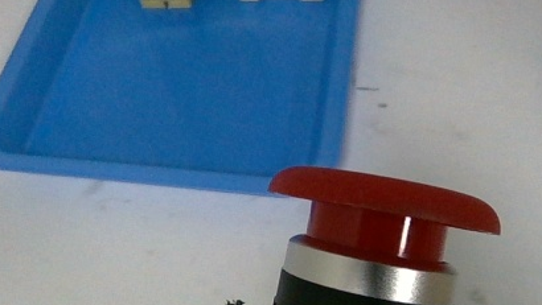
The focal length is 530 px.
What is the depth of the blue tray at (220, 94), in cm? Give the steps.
Actual span ≈ 27.5 cm
Edges: (33, 11), (353, 42)
Span in the image = √((353 - 33)² + (42 - 11)²) = 321 px
Distance = focal length · actual span / span in the image = 530 · 27.5 / 321 = 45.4 cm
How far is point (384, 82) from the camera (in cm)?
41.3
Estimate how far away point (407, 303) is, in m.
0.08
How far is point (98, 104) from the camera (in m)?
0.43
